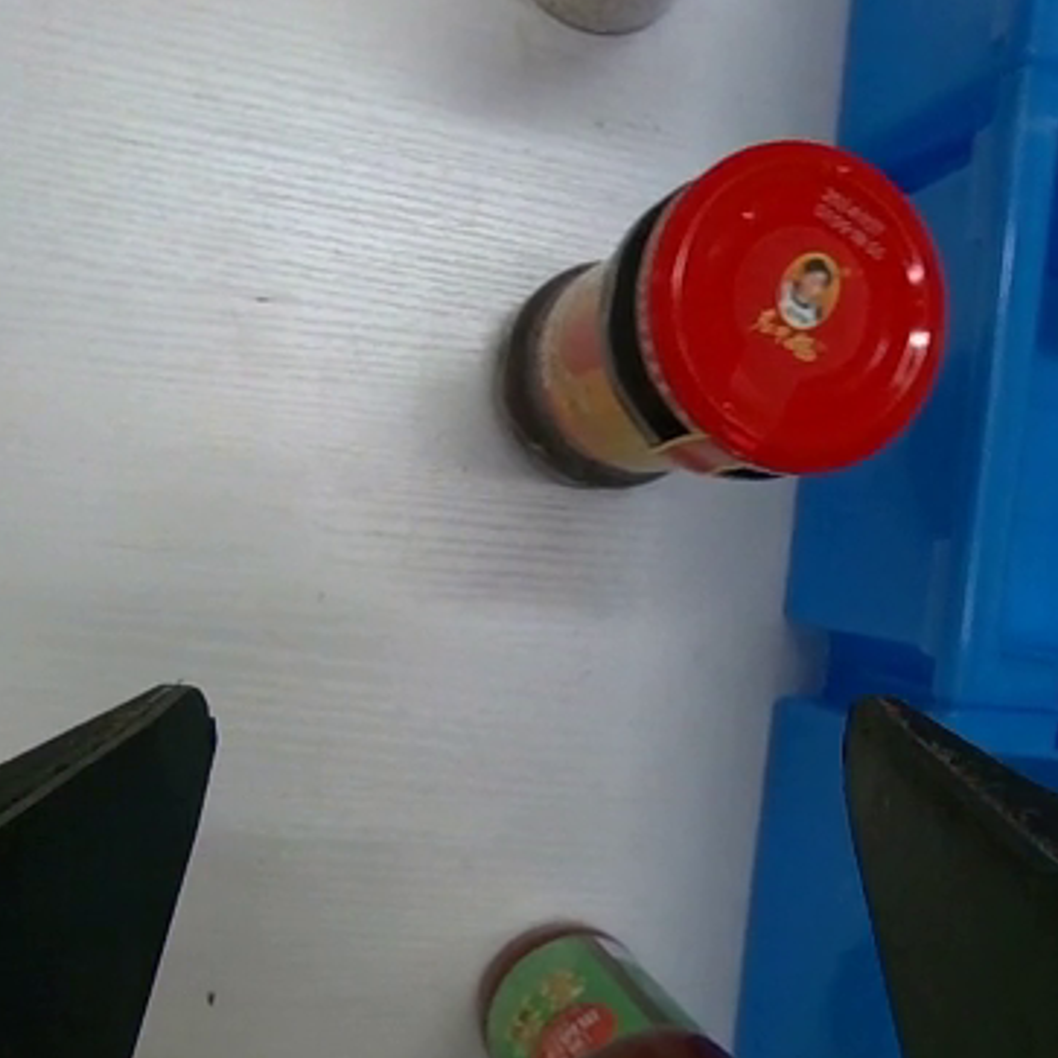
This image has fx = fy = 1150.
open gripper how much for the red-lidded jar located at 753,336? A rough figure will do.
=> 6 centimetres.
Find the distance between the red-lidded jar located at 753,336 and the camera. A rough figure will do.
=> 22 centimetres.
